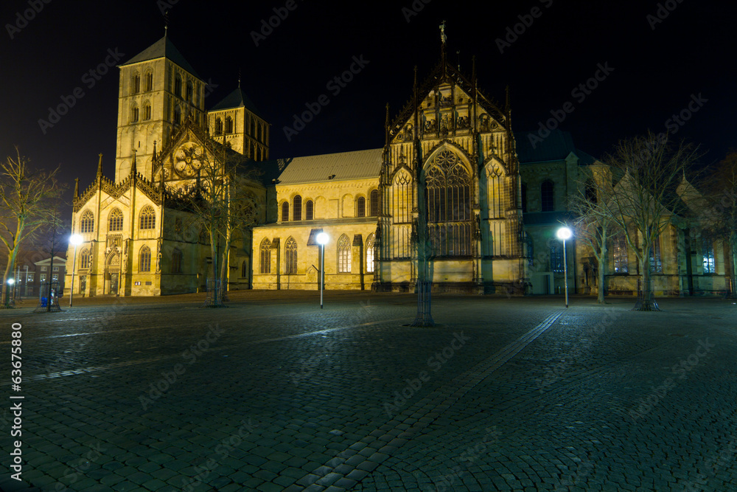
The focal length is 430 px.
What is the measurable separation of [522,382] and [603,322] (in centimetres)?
1101

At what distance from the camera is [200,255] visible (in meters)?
46.9

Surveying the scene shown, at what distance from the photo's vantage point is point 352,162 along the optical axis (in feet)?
179

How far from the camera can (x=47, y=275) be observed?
66.8 metres

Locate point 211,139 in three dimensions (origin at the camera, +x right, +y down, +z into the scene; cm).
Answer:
(-1818, -1235, 4959)

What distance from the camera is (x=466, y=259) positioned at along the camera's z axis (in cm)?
3981

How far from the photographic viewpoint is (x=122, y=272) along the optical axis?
42719mm

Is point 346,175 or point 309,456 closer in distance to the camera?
point 309,456

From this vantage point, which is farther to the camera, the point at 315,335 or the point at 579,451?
the point at 315,335

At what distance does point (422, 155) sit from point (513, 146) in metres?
8.40

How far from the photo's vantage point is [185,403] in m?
5.77

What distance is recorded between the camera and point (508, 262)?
125 ft

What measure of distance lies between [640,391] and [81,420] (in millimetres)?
7621

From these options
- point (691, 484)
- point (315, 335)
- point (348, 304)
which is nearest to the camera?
point (691, 484)

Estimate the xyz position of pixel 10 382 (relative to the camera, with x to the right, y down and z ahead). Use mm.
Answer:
(-5760, 2195, 6910)

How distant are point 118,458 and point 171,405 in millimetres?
1659

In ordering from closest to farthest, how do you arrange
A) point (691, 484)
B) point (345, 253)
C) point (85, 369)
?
point (691, 484), point (85, 369), point (345, 253)

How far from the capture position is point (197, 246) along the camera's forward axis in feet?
153

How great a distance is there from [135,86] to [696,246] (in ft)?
236

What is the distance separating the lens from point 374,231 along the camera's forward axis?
156 ft

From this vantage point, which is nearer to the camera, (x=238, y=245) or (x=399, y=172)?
(x=399, y=172)

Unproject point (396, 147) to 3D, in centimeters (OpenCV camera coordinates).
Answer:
(275, -984, 4275)

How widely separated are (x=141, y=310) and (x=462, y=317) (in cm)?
1721
